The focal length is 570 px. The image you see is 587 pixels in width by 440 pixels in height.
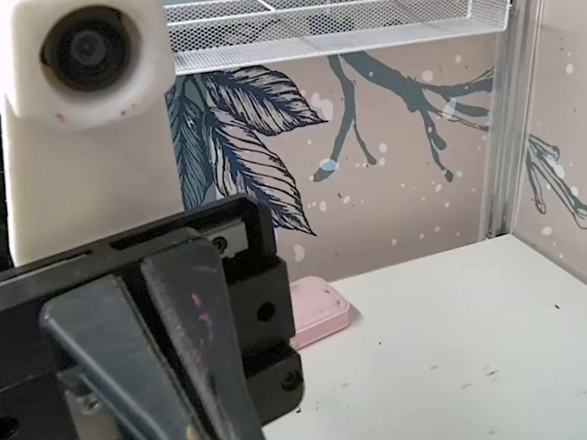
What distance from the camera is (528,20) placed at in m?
0.82

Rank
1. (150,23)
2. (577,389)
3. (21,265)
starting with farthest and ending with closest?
(577,389), (21,265), (150,23)

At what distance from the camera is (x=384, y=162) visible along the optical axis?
2.824 feet

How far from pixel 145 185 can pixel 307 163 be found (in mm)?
655

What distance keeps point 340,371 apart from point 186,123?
34.7 cm

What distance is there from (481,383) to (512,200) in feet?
1.27

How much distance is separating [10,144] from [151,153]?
1.47 inches

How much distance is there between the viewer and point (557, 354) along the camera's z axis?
666 mm

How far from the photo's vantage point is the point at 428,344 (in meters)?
0.69

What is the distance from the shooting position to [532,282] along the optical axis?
792 mm

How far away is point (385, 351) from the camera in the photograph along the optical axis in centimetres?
68.5

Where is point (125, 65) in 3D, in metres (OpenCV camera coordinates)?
(-0.039, -0.034, 0.132)

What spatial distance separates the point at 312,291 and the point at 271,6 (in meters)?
0.34

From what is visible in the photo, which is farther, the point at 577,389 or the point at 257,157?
the point at 257,157

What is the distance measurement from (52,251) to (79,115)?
0.05 meters

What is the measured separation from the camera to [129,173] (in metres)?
0.16

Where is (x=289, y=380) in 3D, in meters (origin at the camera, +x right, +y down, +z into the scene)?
(-0.002, 0.051, 0.193)

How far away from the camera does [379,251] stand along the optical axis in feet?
3.02

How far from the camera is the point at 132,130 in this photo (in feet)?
0.50

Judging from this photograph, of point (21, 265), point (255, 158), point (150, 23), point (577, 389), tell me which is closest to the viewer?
point (150, 23)

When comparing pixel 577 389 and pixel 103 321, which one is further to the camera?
pixel 577 389

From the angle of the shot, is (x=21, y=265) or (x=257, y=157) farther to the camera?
(x=257, y=157)

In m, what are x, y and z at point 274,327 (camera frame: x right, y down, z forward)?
(-0.006, 0.033, 0.190)
